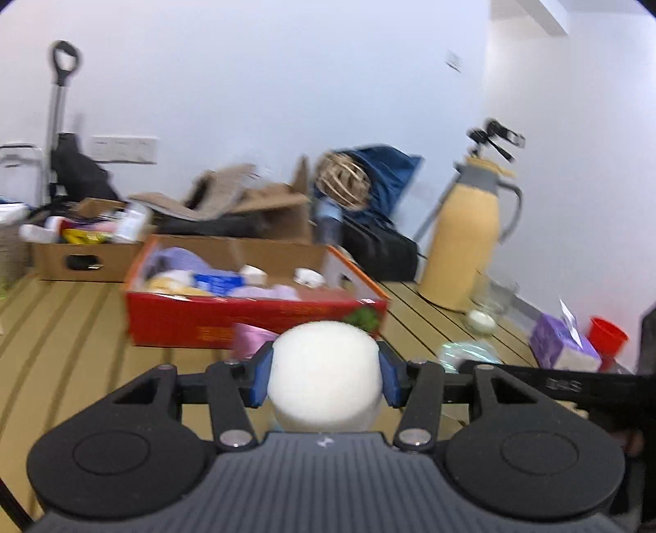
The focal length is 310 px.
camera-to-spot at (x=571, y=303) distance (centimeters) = 137
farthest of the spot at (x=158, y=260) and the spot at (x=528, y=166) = spot at (x=528, y=166)
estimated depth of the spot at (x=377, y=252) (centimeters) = 64
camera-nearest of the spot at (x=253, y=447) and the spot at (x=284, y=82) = spot at (x=253, y=447)
